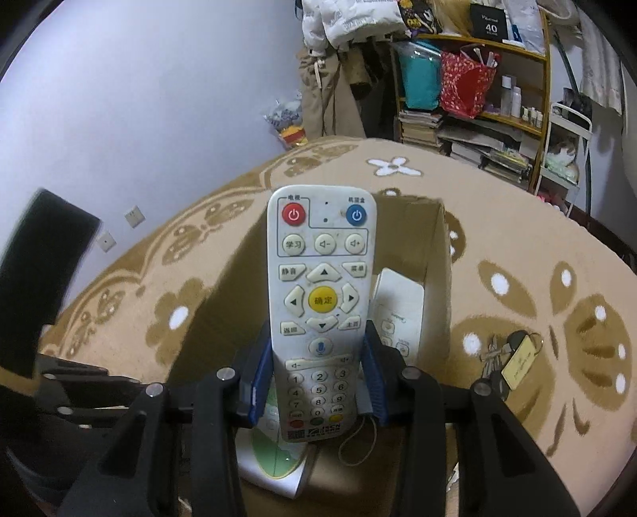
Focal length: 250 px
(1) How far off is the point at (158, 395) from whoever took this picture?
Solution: 6.1 cm
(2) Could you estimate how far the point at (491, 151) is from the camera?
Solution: 76.1 cm
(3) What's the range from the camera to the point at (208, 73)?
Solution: 80.4 cm
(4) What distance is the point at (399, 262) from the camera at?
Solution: 23.1 cm
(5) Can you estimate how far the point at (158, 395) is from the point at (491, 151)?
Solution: 117.2 cm
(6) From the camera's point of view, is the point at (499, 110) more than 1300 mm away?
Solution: nope
